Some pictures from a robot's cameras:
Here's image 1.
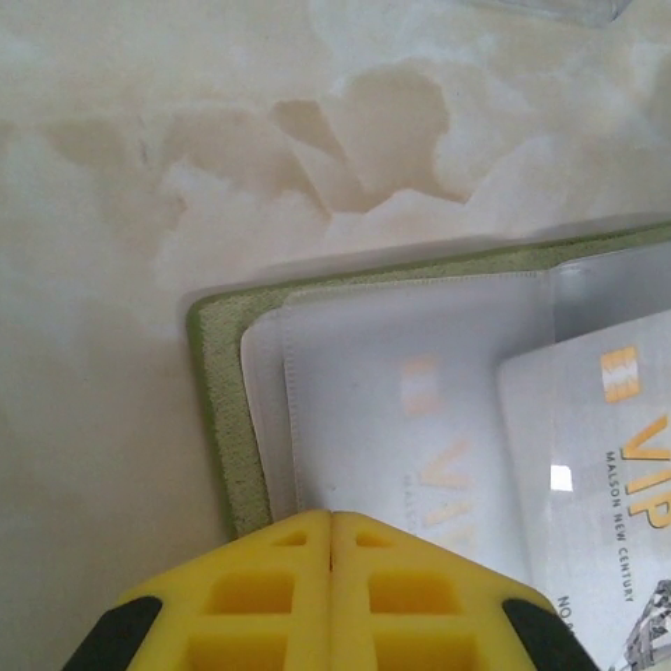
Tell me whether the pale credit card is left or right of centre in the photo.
Right
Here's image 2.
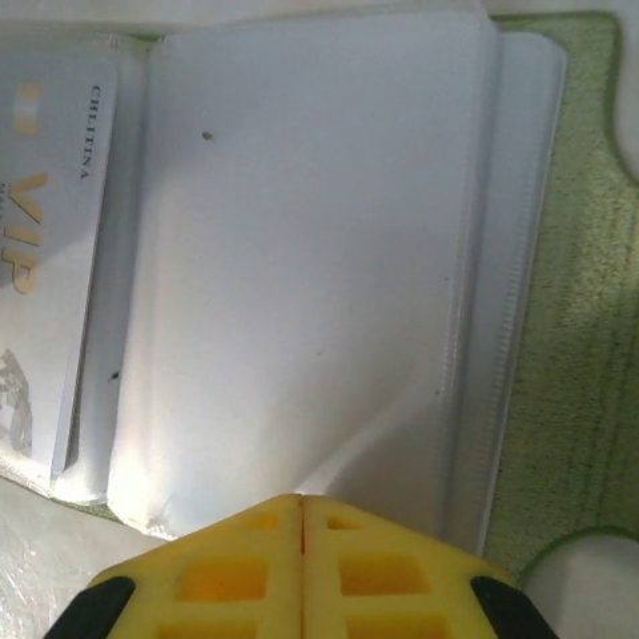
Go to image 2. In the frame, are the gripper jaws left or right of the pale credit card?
Right
